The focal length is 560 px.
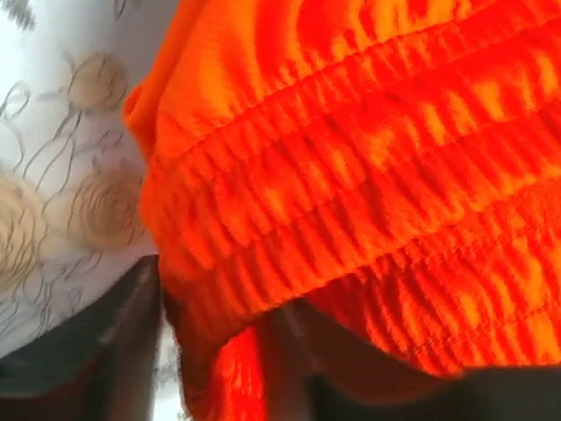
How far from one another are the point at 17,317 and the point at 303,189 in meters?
0.103

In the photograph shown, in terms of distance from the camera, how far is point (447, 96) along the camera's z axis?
0.378 feet

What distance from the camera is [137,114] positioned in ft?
0.467

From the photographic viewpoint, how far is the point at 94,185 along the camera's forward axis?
168mm

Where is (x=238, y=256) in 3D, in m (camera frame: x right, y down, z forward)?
(-0.009, 0.010, 0.116)

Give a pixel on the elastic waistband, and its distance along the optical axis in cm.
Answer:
(219, 360), 13.0 cm

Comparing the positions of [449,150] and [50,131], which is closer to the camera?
[449,150]

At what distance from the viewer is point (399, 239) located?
0.112 metres

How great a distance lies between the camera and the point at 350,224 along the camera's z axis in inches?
4.41

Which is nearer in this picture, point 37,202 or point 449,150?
point 449,150

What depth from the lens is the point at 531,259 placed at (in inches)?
5.88

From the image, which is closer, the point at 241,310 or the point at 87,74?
the point at 241,310

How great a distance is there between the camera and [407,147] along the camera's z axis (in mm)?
114

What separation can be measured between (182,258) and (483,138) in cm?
6.6

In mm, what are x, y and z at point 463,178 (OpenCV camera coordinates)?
(35, -6, 113)

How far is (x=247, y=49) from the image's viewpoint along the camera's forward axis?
116 mm
